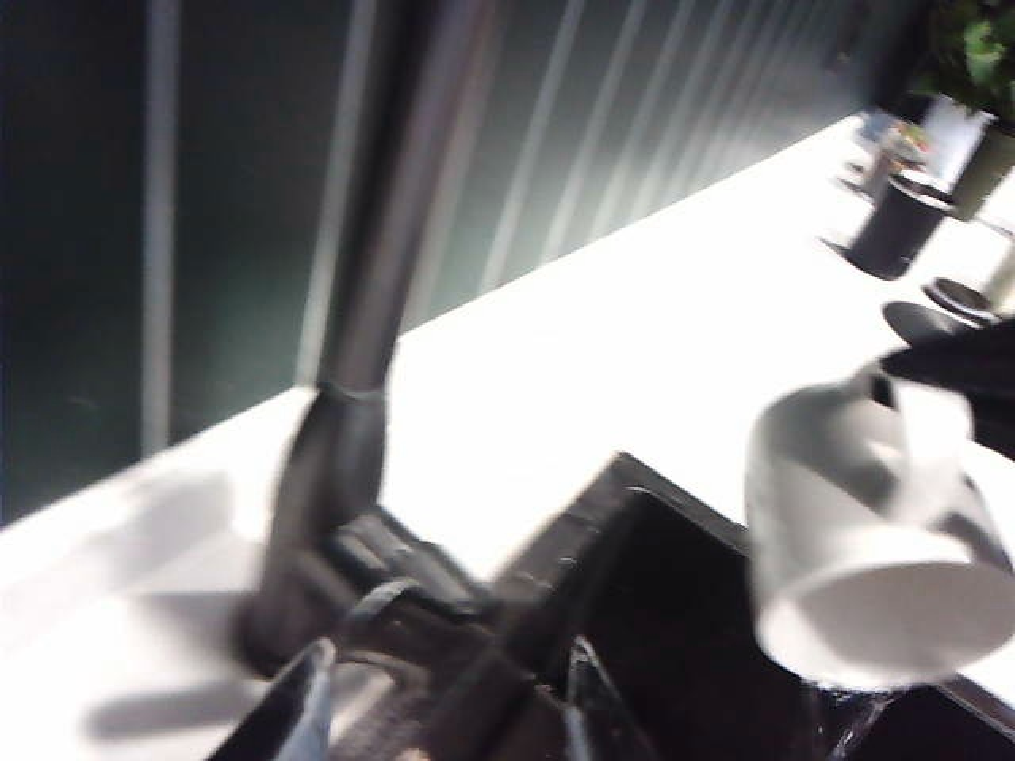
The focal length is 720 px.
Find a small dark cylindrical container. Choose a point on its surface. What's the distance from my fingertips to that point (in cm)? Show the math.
Where the fingertips would meet: at (450, 670), depth ~ 9.5 cm
Small dark cylindrical container: at (914, 206), depth ~ 84.9 cm
Ahead = object depth - fingertip depth = 84.9 - 9.5 = 75.4 cm
Right of the fingertips ~ 47.0 cm
Down from the fingertips ~ -24.4 cm
Total distance = sqrt(ahead**2 + right**2 + down**2) = sqrt(75.4**2 + 47.0**2 + (-24.4)**2) = 92.1 cm
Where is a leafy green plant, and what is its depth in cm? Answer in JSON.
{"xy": [971, 30], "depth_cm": 136.0}
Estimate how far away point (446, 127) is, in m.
0.177
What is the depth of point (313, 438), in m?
0.232
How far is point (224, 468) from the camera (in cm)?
31.2
